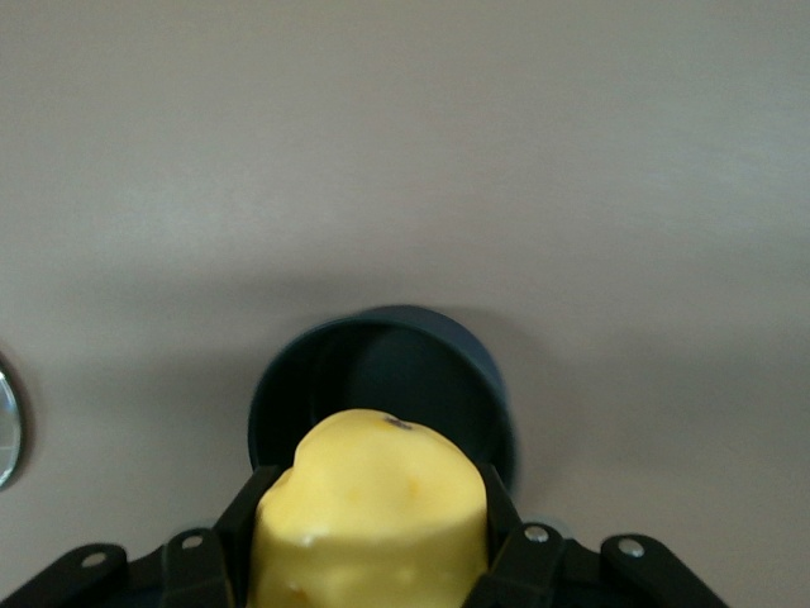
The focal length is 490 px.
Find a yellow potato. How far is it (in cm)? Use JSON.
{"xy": [373, 508], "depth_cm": 12.0}
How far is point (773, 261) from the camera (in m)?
0.313
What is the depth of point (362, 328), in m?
0.373
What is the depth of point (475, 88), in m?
0.335
